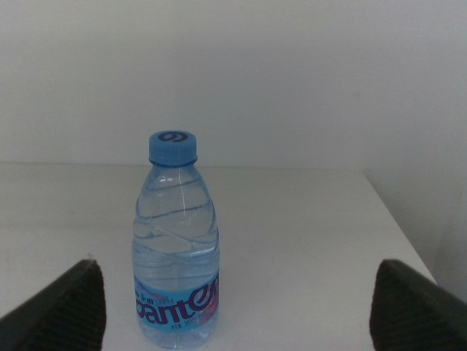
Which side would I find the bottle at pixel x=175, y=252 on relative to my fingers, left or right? Left.
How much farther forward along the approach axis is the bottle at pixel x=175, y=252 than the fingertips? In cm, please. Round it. 18 cm.
